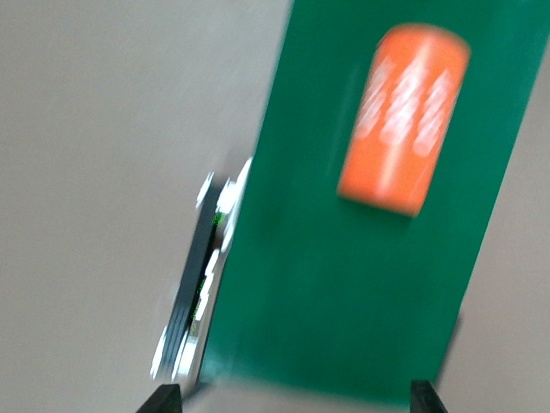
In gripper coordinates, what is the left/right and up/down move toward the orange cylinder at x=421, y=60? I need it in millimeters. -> You'd move 61 millimetres to the right and 153 millimetres up.
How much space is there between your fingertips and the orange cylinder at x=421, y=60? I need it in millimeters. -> Around 172 millimetres, I'd say.
